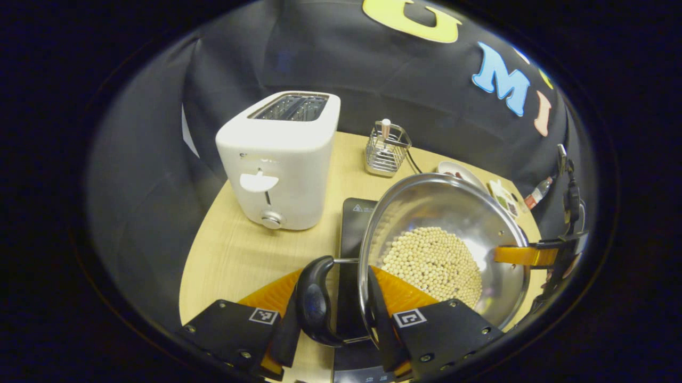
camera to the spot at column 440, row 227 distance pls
approximately 23 centimetres

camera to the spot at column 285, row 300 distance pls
approximately 9 centimetres

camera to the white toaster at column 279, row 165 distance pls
approximately 14 centimetres

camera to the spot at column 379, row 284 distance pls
approximately 11 centimetres

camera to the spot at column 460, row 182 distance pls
approximately 21 centimetres

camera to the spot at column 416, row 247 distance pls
approximately 21 centimetres

